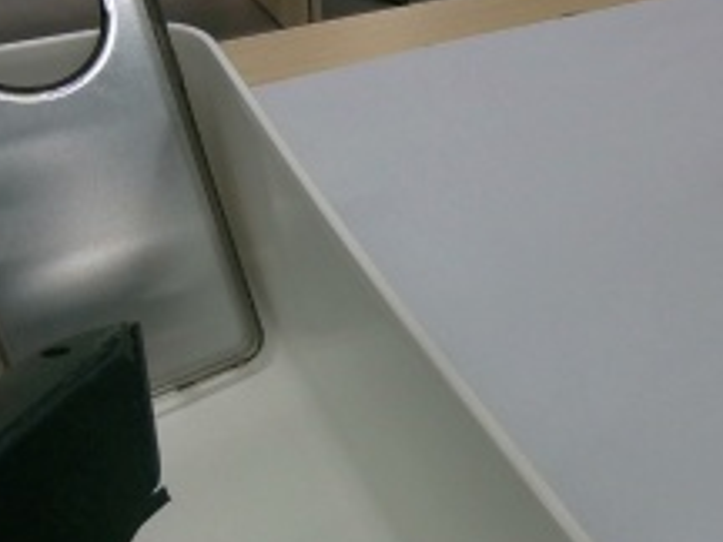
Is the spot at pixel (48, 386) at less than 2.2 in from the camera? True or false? false
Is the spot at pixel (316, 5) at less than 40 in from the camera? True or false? false
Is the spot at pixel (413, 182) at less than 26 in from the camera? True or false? true
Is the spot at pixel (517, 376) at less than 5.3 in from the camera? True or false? false
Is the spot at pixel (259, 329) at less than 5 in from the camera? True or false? false
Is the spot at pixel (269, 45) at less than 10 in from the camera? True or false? false
